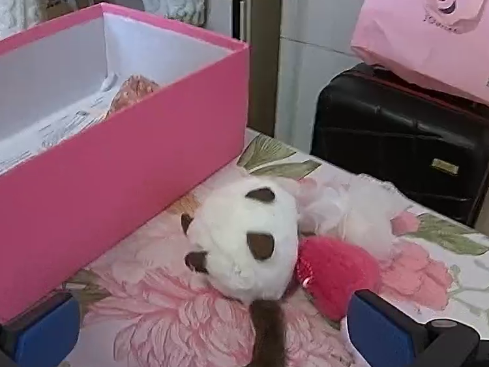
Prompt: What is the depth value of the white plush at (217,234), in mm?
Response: 303 millimeters

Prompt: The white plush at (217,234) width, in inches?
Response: 2.8 inches

